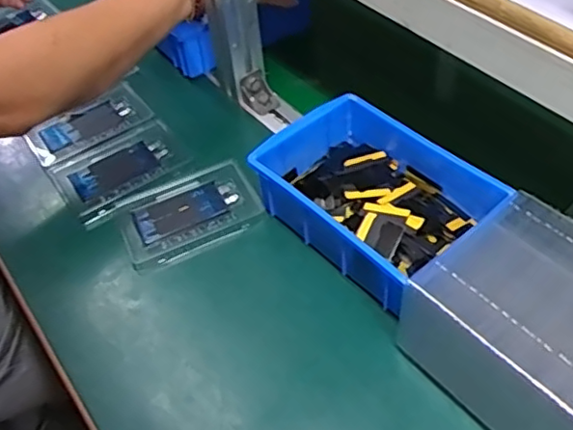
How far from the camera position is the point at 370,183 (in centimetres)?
54.8

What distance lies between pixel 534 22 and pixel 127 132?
0.427 m

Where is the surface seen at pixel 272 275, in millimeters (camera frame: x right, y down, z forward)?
(-12, 52, 522)

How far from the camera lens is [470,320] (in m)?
0.385

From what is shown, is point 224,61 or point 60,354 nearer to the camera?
point 60,354

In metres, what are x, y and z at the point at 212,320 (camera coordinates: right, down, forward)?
(-0.061, 0.087, 0.498)

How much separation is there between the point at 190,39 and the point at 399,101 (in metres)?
0.362

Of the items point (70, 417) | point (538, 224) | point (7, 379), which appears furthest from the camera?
point (70, 417)

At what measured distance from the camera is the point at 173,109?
0.794 metres

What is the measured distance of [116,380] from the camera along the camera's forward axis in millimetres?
467

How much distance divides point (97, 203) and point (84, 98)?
3.91 inches

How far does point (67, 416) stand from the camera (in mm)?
1105

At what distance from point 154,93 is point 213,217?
27.7 cm

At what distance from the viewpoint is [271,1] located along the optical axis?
642 mm

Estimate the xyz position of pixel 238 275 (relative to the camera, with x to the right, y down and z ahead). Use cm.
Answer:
(-4.2, 5.2, 52.5)

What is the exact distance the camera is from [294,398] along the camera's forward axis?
0.458 metres

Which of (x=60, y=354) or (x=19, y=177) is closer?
(x=60, y=354)

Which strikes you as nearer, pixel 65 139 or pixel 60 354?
pixel 60 354

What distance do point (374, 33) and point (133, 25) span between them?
0.374 meters

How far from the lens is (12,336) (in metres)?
0.747

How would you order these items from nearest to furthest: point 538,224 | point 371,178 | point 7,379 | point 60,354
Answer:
point 538,224 < point 60,354 < point 371,178 < point 7,379

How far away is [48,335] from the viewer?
490mm

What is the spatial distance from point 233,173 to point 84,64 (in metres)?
0.168
